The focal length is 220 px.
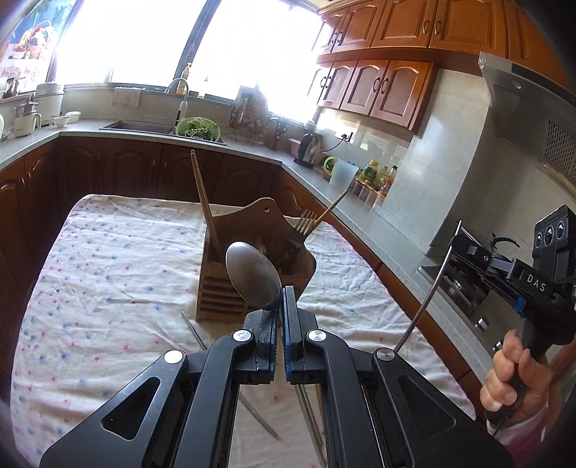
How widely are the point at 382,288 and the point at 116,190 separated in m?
1.388

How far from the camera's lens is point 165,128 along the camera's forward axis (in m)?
1.279

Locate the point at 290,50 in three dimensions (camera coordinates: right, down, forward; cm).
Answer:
(11.9, -167.9, 148.6)

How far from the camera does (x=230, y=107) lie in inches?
58.57

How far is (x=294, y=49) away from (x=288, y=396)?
229.0cm

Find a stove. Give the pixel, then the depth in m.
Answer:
(464, 288), 0.556 m

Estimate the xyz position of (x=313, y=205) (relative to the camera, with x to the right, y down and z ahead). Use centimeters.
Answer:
(16.5, -14.3, 101.0)

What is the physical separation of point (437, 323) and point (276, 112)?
1837 mm

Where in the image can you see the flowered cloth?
[108,270]

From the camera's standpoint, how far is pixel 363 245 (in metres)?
0.728

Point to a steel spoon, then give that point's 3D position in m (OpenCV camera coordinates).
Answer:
[252,274], at (-0.011, 0.017, 0.100)

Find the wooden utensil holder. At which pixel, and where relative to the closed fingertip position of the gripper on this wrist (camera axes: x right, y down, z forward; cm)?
(220, 293), offset (-7.5, 4.1, 14.9)

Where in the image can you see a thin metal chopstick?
(428, 299)

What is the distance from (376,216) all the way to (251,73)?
5.151 feet

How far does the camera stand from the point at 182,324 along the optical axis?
0.285 metres

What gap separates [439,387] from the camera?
0.931 feet

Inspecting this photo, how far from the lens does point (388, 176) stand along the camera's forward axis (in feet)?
3.908

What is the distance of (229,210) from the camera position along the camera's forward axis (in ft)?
1.903

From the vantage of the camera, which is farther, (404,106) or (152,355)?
(404,106)

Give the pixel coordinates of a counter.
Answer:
(252,148)

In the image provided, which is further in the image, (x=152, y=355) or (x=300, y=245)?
(x=300, y=245)

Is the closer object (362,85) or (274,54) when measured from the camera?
(362,85)

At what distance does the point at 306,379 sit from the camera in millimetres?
67
